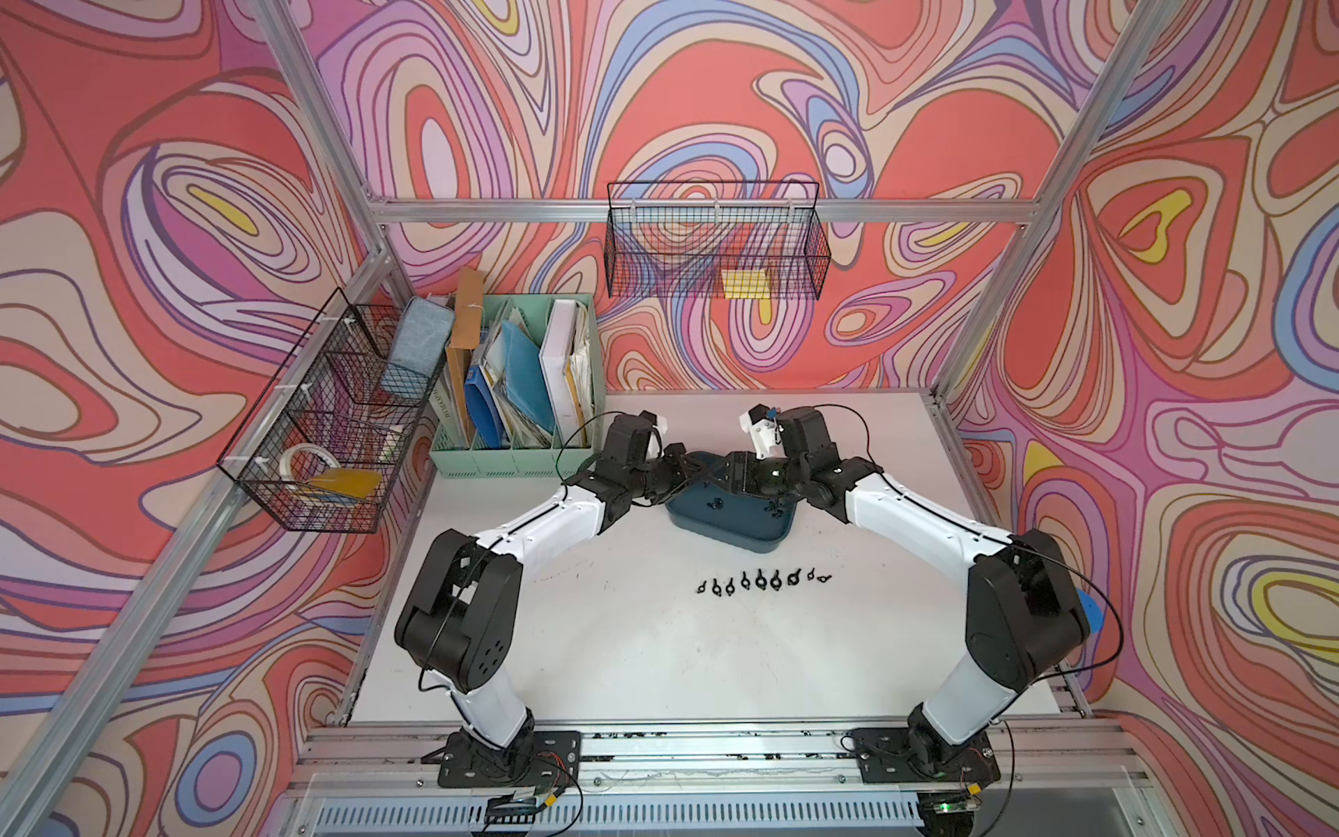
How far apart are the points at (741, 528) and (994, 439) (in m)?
0.58
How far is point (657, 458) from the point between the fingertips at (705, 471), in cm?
10.4
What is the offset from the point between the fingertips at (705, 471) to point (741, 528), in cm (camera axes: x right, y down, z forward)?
7.2, 11.0, 7.3
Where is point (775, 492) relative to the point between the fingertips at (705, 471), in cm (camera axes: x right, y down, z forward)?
9.8, 2.4, -11.4
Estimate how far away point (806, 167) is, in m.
0.88
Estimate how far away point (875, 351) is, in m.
1.19
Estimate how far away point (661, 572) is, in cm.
94.2
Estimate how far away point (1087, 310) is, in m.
0.82
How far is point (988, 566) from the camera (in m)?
0.47
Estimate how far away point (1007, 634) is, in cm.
45.7
